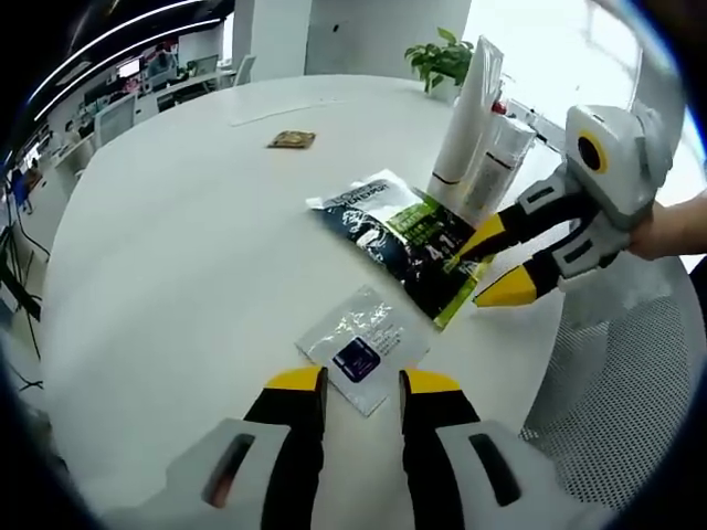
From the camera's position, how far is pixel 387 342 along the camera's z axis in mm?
145

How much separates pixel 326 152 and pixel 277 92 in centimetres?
50.3

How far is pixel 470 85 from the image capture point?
13.7 centimetres

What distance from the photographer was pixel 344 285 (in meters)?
0.168

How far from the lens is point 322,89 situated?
0.586 m

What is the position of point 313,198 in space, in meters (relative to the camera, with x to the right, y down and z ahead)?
(-0.045, -0.067, 0.223)

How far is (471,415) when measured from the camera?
64 millimetres

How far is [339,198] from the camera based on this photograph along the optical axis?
0.224 meters

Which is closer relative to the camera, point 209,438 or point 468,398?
point 209,438

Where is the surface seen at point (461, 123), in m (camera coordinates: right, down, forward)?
(0.094, -0.129, 0.169)

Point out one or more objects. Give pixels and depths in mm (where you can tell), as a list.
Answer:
- small clear sachet (359,348)
- small brown packet (291,139): 303 mm
- clear bottle (500,155)
- mesh chair (630,375)
- white tube (468,110): 155 mm
- round white table (188,254): 164 mm

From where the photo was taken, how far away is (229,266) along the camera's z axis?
0.536ft

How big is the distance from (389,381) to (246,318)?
0.330ft

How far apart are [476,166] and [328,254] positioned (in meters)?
0.167

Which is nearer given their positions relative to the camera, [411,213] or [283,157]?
[411,213]

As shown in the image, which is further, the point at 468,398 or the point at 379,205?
the point at 379,205

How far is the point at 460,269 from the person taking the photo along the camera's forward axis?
0.619ft

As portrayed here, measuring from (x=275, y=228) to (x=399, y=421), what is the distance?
0.577 feet
